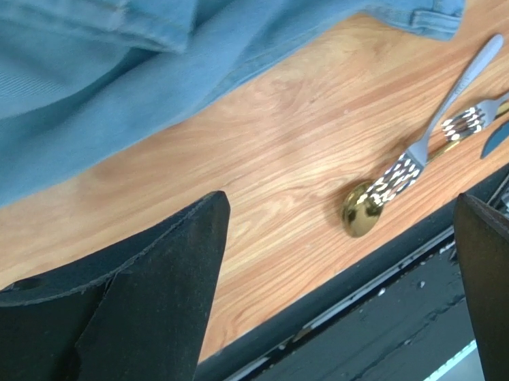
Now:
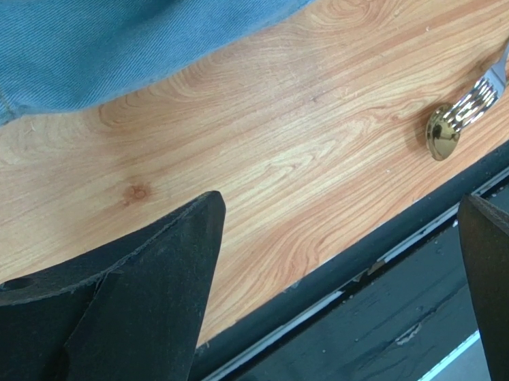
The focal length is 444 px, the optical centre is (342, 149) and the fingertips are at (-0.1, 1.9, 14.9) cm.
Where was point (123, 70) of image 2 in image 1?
[23, 177]
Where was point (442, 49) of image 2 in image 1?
[362, 129]
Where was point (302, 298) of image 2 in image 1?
[225, 366]
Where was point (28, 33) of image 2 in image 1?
out of view
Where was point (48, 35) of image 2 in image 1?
out of view
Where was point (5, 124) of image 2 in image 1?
out of view
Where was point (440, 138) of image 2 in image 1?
[363, 212]
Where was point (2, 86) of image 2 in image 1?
out of view
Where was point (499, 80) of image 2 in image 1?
[421, 157]
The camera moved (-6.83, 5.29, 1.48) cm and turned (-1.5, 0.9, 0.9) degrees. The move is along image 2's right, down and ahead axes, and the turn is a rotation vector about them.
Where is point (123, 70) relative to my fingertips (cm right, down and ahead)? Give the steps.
Same point in image 1: (23, 177)
Lens distortion: small
Without the rotation = (23, 177) rotated by (1.5, -0.9, -0.9) degrees = (13, 171)
Disparity in x = 13 - 123 = -110 px
Pixels from centre = 13 - 342 = -329 px
Depth = (focal length · move right - pixels from centre · move ahead) / disparity = (444 · (-6.83) - (-329) · 1.48) / (-110) = (-3032.52 - (-486.92)) / (-110) = -2545.6 / (-110) = 23.1 cm
Right of the camera = (x - centre x) · depth / focal length = (123 - 342) · 23.1 / 444 = -11.4 cm
Down from the camera = (y - centre y) · depth / focal length = (70 - 149) · 23.1 / 444 = -4.1 cm
From the fingertips = (right, down, depth) - fingertips = (-11.4, -4.1, 23.1) - (-0.1, 1.9, 14.9) = (-11.3, -6.0, 8.2) cm
Between the fingers? no
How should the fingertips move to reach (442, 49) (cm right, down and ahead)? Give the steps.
Same point in image 1: (362, 129)
Lens distortion: small
Without the rotation = (362, 129) rotated by (1.5, -0.9, -0.9) degrees = (355, 117)
Disparity in x = 355 - 442 = -87 px
Pixels from centre = 355 - 342 = 13 px
Depth = (focal length · move right - pixels from centre · move ahead) / disparity = (444 · (-6.83) - 13 · 1.48) / (-87) = (-3032.52 - 19.24) / (-87) = -3051.76 / (-87) = 35.1 cm
Right of the camera = (x - centre x) · depth / focal length = (442 - 342) · 35.1 / 444 = 7.9 cm
Down from the camera = (y - centre y) · depth / focal length = (49 - 149) · 35.1 / 444 = -7.9 cm
From the fingertips = (right, down, depth) - fingertips = (7.9, -7.9, 35.1) - (-0.1, 1.9, 14.9) = (8.0, -9.8, 20.2) cm
Between the fingers? no
